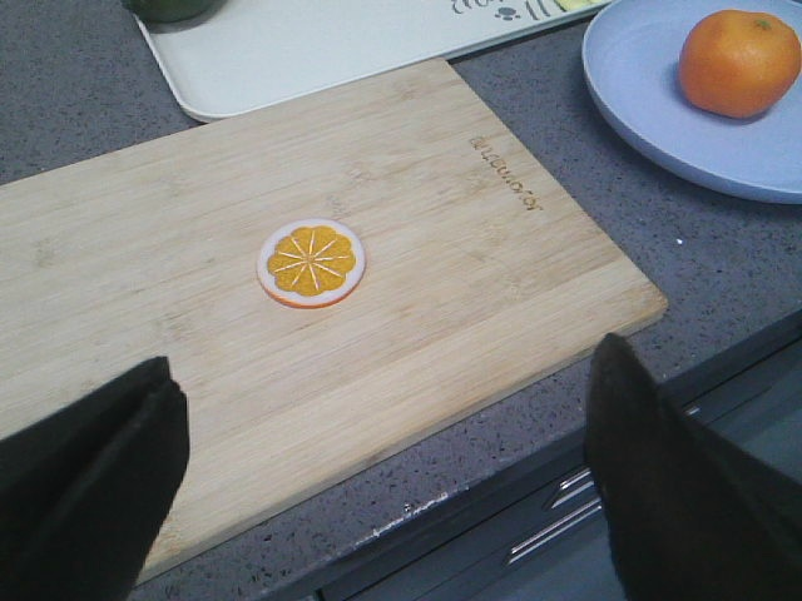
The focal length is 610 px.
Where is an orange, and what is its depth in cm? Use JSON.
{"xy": [310, 266], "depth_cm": 32.6}
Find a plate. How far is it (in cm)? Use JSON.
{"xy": [736, 157], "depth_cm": 39.3}
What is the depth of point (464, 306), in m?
0.32
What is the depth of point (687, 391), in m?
0.34
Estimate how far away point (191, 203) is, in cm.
35.3
